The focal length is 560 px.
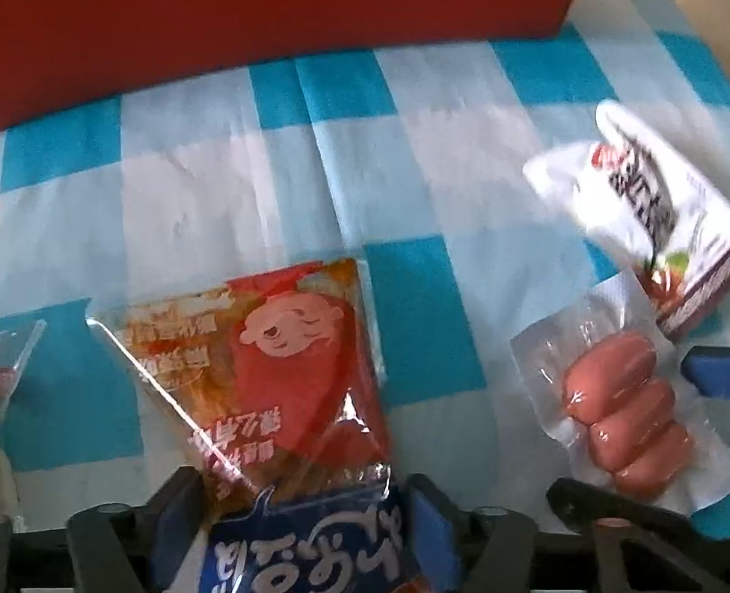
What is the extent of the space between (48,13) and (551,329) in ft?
0.675

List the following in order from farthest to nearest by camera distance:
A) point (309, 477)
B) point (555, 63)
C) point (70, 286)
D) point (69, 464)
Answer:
point (555, 63) → point (70, 286) → point (69, 464) → point (309, 477)

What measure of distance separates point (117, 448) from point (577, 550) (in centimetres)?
13.2

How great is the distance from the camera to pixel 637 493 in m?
0.149

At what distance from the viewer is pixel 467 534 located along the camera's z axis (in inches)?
3.91

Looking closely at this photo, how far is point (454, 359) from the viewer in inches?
6.94

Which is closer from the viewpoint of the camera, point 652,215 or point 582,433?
point 582,433

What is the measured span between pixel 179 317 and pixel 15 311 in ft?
0.242

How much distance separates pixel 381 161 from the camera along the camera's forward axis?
0.204 m

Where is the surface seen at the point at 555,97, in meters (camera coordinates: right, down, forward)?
(0.085, -0.089, 0.229)

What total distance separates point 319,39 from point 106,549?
0.675 ft

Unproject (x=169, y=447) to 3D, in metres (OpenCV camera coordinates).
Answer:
(-0.058, 0.045, 0.155)

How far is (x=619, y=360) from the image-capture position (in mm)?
158

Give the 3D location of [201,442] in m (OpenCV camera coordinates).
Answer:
(-0.039, 0.035, 0.128)

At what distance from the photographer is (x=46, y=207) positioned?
0.185m

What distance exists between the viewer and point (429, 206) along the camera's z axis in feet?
0.649

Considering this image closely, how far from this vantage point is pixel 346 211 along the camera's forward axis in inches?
7.62

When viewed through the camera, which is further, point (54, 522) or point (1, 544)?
point (54, 522)

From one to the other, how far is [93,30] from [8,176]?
0.068 metres

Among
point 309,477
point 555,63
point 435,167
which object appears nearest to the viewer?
point 309,477

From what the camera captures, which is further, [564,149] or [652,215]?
[564,149]

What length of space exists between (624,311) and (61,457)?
0.189 m

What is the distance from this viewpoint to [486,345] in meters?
0.179
